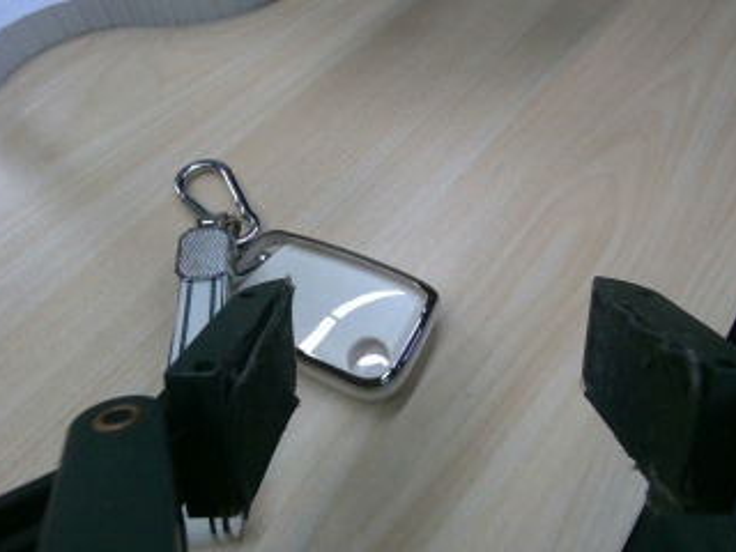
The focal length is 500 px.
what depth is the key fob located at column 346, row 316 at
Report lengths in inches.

Depth: 6.1 in.

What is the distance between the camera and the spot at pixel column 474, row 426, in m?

I'd say 0.150 m.

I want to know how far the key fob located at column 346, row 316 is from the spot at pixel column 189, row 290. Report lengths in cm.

Somewhere around 4.6 cm.

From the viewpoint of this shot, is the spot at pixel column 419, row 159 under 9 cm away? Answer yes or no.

No

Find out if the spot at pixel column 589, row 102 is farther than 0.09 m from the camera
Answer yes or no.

Yes

